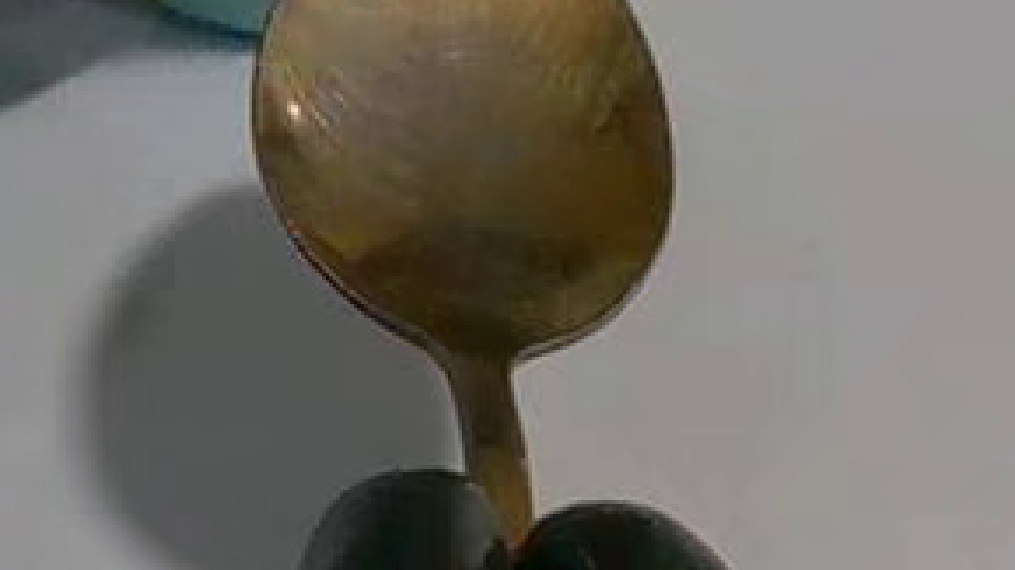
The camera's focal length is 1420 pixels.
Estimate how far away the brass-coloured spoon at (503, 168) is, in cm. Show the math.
Actual size ≈ 3.8 cm
Opposite edges: (341, 289), (651, 60)
Size in the image = sqrt((651 - 341)^2 + (289 - 60)^2) = 385 px
Depth = focal length * actual size / size in the image = 1420 * 3.8 / 385 = 14.0 cm
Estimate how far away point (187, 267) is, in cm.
16.2
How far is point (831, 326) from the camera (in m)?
0.161
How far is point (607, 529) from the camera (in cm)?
9.1
